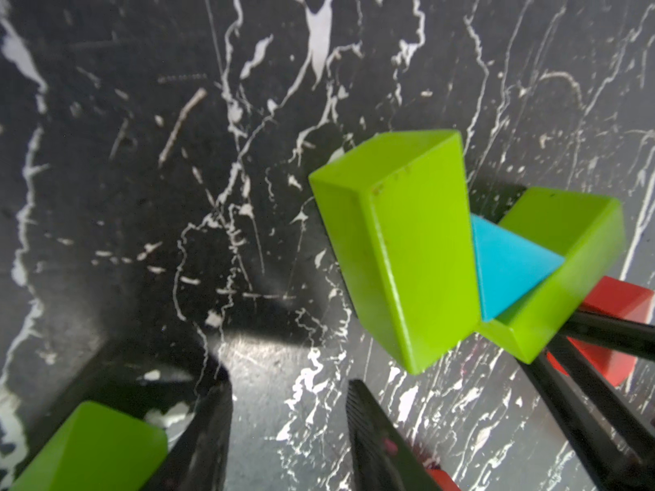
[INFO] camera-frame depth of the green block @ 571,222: 98 millimetres
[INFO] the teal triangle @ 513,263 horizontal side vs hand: right
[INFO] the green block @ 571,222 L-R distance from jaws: right 100 millimetres
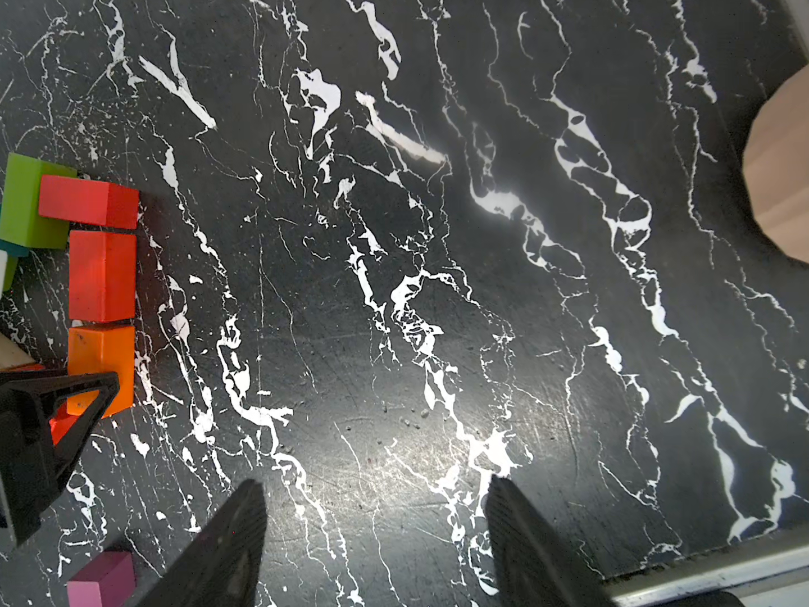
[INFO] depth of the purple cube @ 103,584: 277 millimetres
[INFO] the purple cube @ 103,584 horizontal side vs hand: left
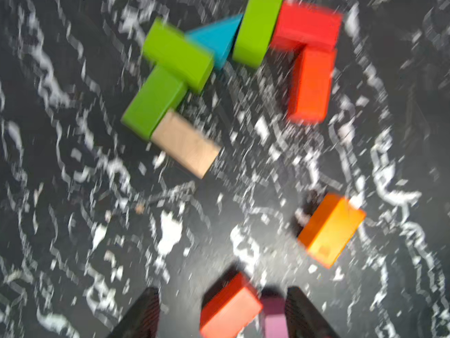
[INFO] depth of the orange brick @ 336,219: 217 millimetres
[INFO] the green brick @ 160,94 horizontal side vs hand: left
